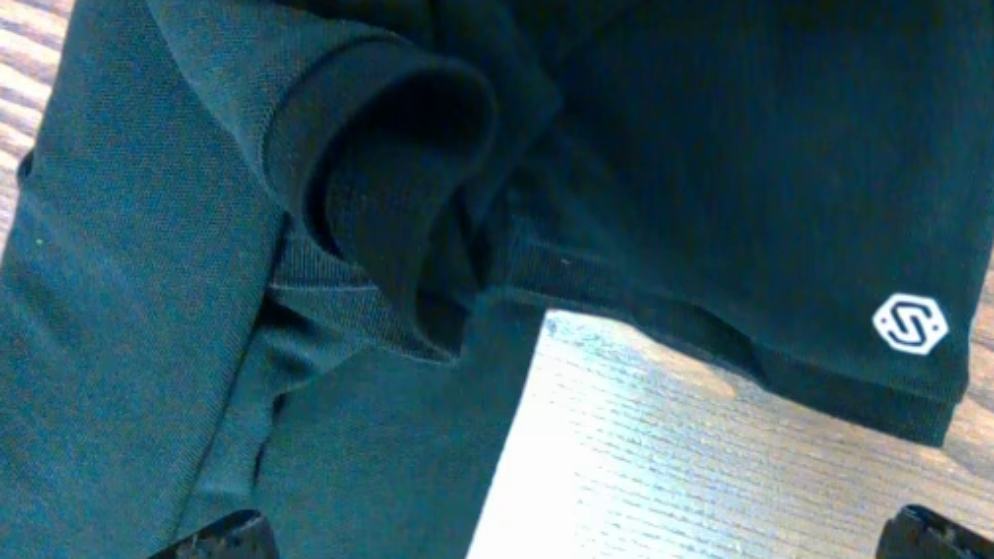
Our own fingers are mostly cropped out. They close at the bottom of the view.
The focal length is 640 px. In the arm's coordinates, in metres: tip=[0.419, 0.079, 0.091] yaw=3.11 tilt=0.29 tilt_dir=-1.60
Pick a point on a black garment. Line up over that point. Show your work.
Black garment: at (685, 148)
Spot straight below the gripper: (576, 373)
Error right in the image ≈ 0.029 m
Error up in the image ≈ 0.065 m
Image right, in the arm's axes = (cos(yaw), sin(yaw)) = (cos(3.11), sin(3.11)) = (-1.000, 0.032)
Image up, in the arm's axes = (-sin(yaw), cos(yaw)) = (-0.032, -1.000)
Move = error right × image right + error up × image up = 0.029 × (-1.000, 0.032) + 0.065 × (-0.032, -1.000) = (-0.031, -0.064) m
Goal = tip + move = (0.419, 0.079) + (-0.031, -0.064) = (0.388, 0.015) m
Length of the move = √((-0.031)² + (-0.064)²) = 0.071 m
Lined up before moving (within 0.02 m)? 0.071 ≥ 0.02, so no
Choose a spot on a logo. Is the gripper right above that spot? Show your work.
Logo: at (910, 319)
Spot straight below the gripper: (576, 373)
Error right in the image ≈ 0.094 m
Error up in the image ≈ 0.019 m
Image right, in the arm's axes = (cos(yaw), sin(yaw)) = (cos(3.11), sin(3.11)) = (-1.000, 0.032)
Image up, in the arm's axes = (-sin(yaw), cos(yaw)) = (-0.032, -1.000)
Move = error right × image right + error up × image up = 0.094 × (-1.000, 0.032) + 0.019 × (-0.032, -1.000) = (-0.095, -0.016) m
Goal = tip + move = (0.419, 0.079) + (-0.095, -0.016) = (0.324, 0.063) m
Length of the move = √((-0.095)² + (-0.016)²) = 0.096 m
Lined up (within 0.02 m)? 0.096 ≥ 0.02, so no
